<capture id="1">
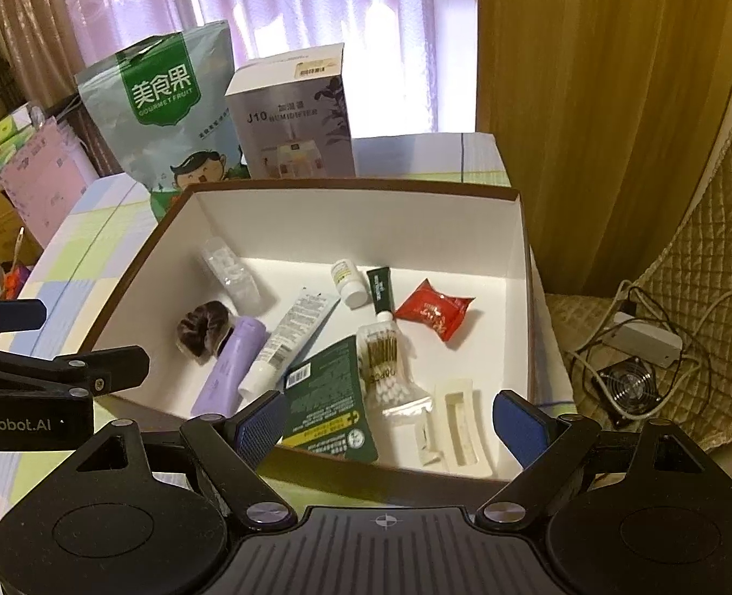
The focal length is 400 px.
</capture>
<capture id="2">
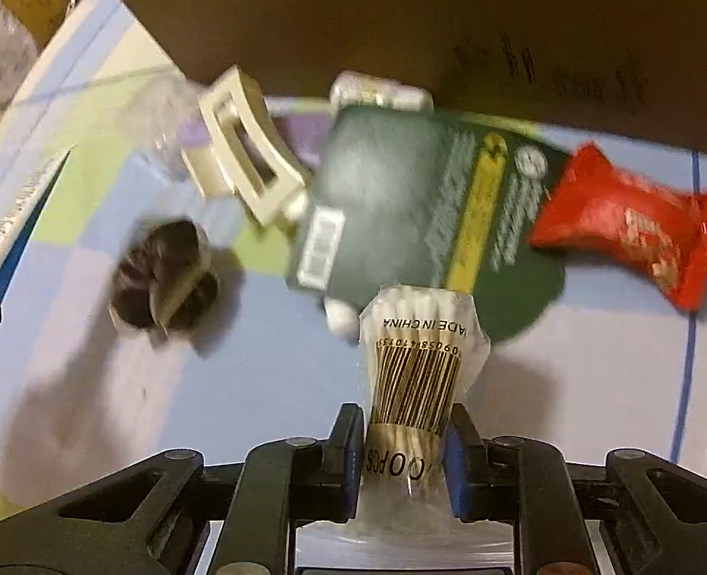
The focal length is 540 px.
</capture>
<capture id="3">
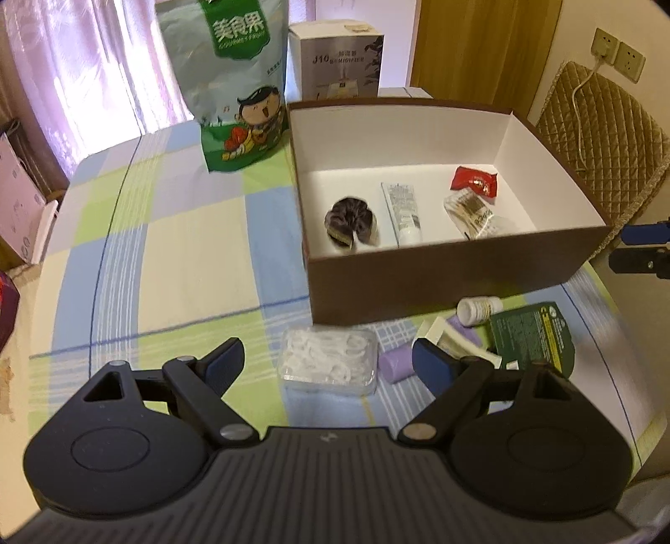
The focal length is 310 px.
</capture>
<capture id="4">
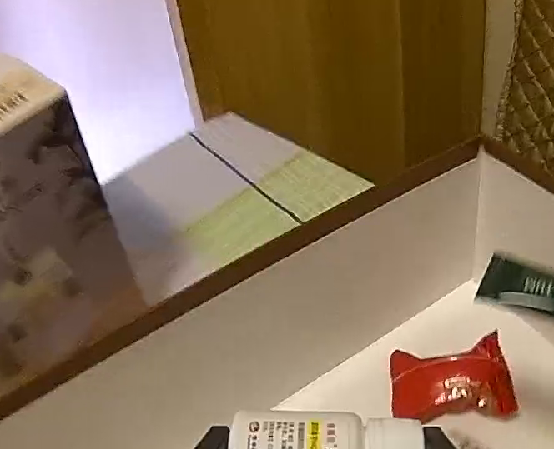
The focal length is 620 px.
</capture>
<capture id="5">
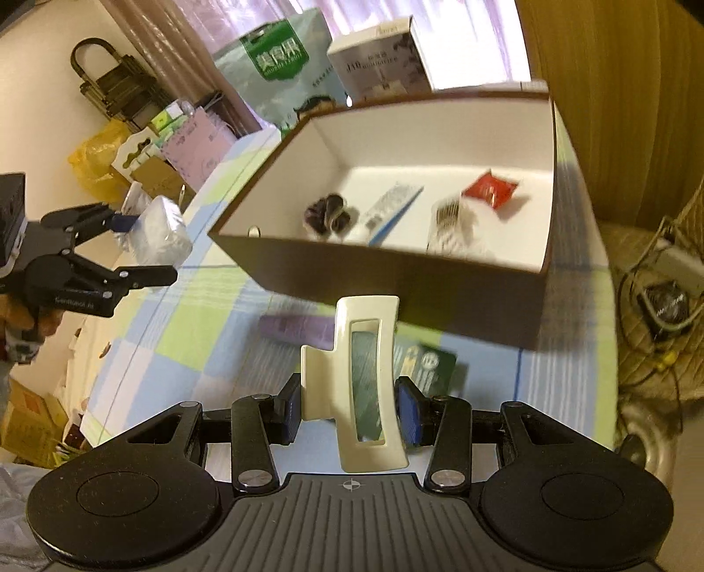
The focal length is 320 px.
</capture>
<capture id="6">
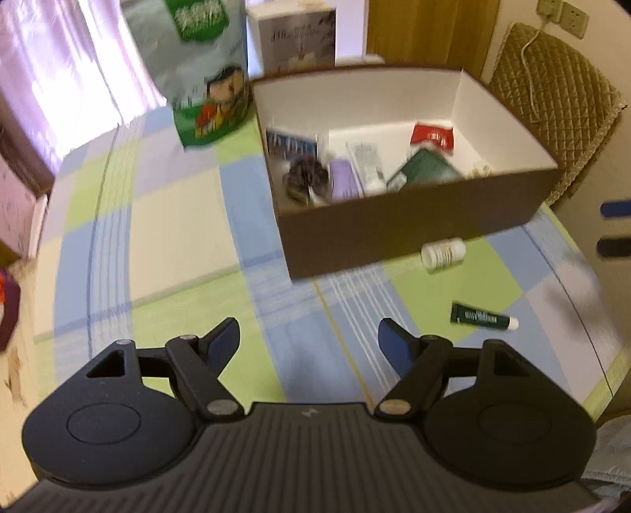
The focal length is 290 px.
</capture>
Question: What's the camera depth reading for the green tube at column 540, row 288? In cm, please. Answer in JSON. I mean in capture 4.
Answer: {"estimate_cm": 20.1}

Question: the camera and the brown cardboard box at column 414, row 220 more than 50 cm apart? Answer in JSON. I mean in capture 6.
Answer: {"estimate": false}

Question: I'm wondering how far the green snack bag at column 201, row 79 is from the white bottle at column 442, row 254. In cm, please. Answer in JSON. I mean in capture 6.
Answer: {"estimate_cm": 39.1}

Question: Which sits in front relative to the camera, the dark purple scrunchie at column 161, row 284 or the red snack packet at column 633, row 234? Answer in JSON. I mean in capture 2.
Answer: {"estimate": "red snack packet"}

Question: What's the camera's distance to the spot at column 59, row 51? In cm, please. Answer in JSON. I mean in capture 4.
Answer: {"estimate_cm": 82.9}

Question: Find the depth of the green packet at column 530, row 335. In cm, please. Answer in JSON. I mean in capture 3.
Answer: {"estimate_cm": 25.9}

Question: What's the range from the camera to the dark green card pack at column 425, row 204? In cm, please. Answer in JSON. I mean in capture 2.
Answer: {"estimate_cm": 21.8}

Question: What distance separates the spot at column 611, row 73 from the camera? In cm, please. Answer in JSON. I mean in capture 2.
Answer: {"estimate_cm": 18.9}

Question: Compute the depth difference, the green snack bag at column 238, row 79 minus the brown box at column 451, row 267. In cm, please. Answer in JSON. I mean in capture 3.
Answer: {"estimate_cm": 10.4}

